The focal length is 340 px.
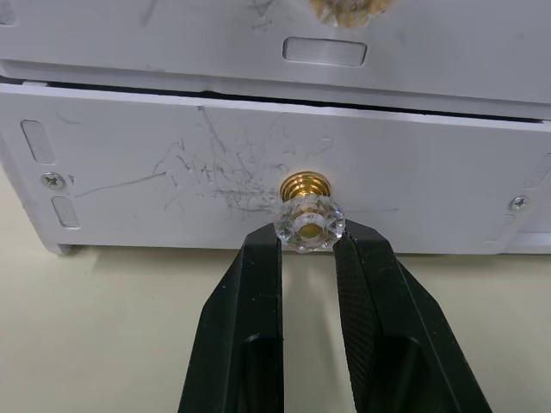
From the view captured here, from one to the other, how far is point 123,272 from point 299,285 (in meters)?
0.060

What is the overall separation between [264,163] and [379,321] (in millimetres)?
49

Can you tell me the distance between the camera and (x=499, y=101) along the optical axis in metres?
0.088

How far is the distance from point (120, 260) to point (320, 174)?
3.01 inches

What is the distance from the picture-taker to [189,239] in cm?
10.8

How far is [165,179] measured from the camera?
93mm

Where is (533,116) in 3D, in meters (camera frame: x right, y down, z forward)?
(0.071, -0.024, 0.091)

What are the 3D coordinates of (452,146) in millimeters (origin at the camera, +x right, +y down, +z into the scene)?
(50, -16, 93)

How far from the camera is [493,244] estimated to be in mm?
119

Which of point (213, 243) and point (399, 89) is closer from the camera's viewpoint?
point (399, 89)

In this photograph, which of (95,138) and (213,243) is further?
(213,243)

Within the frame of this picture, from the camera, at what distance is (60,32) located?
74mm

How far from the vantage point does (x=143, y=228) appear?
0.104m

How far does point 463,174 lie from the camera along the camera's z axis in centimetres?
9.9

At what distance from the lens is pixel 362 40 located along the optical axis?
77mm

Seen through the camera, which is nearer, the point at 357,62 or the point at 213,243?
the point at 357,62

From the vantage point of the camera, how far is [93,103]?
81 millimetres

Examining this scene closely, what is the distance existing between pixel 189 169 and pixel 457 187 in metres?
0.079

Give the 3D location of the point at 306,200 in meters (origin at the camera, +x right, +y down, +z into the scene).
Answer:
(0.008, -0.001, 0.087)

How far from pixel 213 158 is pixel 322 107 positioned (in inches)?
1.22
